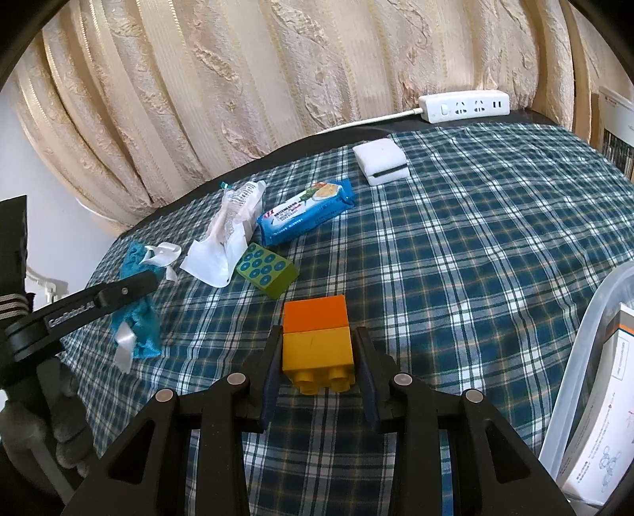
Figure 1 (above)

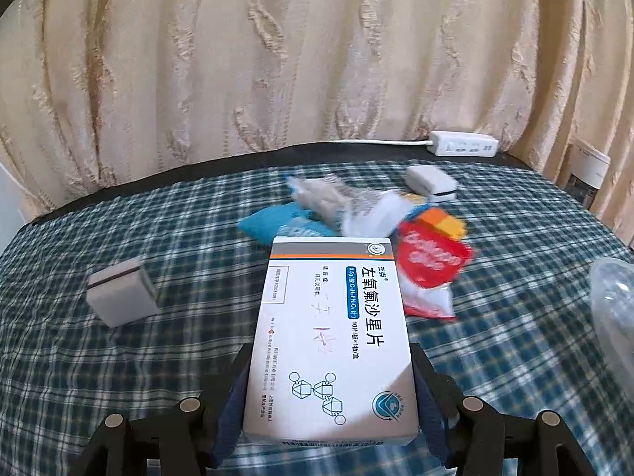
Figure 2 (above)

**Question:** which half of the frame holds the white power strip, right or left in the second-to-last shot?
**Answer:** right

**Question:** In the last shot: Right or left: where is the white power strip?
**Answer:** right

